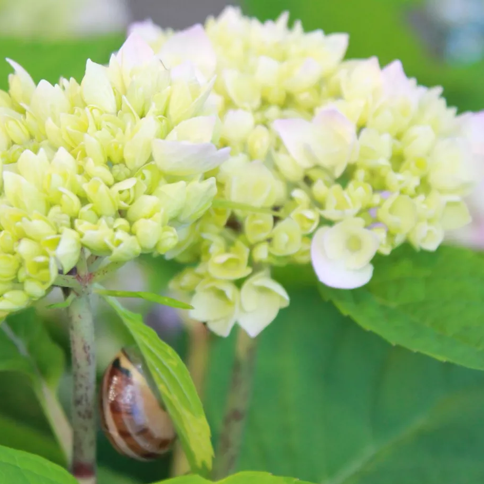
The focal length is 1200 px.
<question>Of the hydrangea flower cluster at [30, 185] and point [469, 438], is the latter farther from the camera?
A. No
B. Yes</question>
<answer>B.</answer>
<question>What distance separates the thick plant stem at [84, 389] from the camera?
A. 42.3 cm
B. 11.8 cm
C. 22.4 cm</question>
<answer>C.</answer>
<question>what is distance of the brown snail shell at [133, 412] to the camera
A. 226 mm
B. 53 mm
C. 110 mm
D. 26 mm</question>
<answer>A.</answer>
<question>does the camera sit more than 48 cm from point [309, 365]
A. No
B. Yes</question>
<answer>A.</answer>
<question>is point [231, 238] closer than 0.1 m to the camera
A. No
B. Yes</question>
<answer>A.</answer>
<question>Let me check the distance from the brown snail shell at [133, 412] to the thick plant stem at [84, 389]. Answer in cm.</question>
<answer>1.0 cm.</answer>
